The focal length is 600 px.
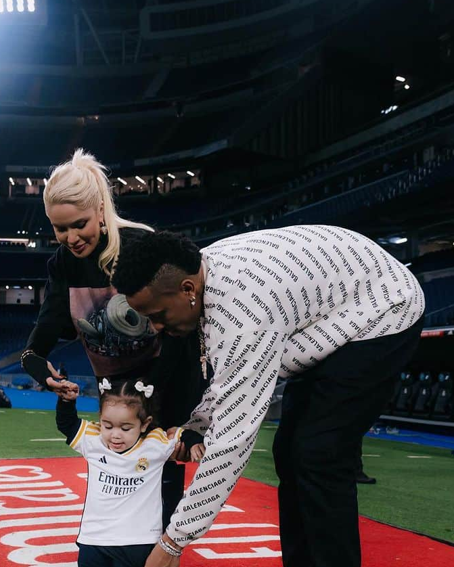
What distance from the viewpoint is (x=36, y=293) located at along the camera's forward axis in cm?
4859

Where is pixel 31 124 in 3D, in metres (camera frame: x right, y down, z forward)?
(-14.02, -11.35, 43.28)

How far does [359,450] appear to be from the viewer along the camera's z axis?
2.20 meters

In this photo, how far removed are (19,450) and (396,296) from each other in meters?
6.88

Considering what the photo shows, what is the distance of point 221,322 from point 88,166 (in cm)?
111

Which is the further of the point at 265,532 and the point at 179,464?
the point at 265,532

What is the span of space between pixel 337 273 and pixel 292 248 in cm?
19

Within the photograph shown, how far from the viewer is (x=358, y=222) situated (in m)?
26.5

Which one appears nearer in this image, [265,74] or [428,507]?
[428,507]

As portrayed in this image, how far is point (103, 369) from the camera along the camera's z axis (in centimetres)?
255

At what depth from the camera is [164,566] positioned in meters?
1.75

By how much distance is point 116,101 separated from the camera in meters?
43.0

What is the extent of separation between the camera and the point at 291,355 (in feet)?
6.82

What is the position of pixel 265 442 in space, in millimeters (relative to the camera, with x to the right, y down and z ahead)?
(664, 2765, 10355)

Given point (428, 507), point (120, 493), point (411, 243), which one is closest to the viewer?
point (120, 493)

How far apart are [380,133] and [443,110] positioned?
392 centimetres

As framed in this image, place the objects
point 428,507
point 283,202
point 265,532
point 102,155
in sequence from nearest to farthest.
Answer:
point 265,532 → point 428,507 → point 283,202 → point 102,155

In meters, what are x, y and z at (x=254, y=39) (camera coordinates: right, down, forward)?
(1.64, -15.08, 39.08)

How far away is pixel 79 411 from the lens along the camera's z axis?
15857mm

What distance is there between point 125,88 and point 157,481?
144 feet

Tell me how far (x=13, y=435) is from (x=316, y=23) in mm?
32622

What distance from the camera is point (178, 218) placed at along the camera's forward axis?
141 feet

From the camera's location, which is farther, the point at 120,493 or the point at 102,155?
the point at 102,155
